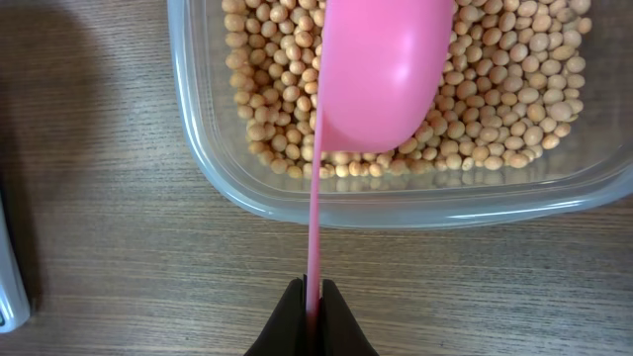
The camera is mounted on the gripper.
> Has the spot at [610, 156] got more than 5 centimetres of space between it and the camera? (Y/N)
Y
